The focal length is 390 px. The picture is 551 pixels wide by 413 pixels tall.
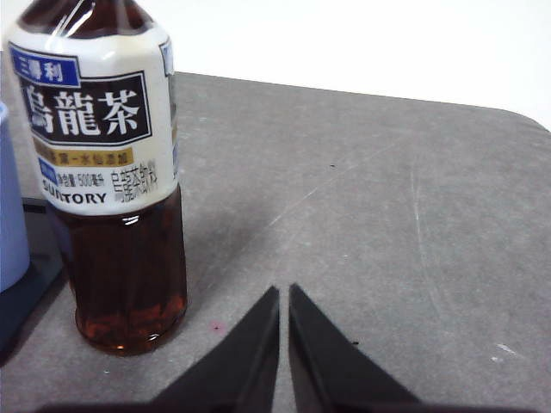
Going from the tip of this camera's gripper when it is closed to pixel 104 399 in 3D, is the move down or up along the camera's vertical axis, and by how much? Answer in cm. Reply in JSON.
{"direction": "down", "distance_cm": 7.2}

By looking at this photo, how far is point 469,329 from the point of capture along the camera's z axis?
0.890 ft

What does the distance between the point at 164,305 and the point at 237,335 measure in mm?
145

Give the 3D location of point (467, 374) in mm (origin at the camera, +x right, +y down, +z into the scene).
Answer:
(114, 105, 241)

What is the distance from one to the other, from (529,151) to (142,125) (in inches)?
22.46

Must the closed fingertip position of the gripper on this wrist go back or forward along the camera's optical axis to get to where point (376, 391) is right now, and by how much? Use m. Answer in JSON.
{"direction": "back", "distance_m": 0.055}

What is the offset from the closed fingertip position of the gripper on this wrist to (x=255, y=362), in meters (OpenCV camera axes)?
(-0.006, 0.002, -0.045)

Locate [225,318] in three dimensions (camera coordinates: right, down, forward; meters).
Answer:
(-0.038, 0.075, 0.256)

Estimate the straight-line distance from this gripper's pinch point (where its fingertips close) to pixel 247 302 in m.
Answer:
0.153

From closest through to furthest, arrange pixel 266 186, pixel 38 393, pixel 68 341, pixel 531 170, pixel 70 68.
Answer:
pixel 70 68 < pixel 38 393 < pixel 68 341 < pixel 266 186 < pixel 531 170

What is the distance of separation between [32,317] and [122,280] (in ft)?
0.293

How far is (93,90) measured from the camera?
0.143 m

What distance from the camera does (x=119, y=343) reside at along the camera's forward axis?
218 millimetres

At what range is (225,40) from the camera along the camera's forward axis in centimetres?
65.4

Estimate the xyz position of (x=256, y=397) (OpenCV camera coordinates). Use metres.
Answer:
(-0.005, 0.040, 0.081)

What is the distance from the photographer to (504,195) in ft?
1.433

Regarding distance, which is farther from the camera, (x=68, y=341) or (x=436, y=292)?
(x=436, y=292)

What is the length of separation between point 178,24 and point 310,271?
0.527m

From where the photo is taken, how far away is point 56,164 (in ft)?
0.515

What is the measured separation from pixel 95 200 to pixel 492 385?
0.809 ft

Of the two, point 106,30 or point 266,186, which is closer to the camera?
point 106,30

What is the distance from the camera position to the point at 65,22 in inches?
5.35

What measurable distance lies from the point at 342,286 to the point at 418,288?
0.198 ft

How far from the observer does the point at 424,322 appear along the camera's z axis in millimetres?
272

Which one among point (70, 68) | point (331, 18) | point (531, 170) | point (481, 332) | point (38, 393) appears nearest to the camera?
point (70, 68)

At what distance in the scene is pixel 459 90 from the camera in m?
0.670
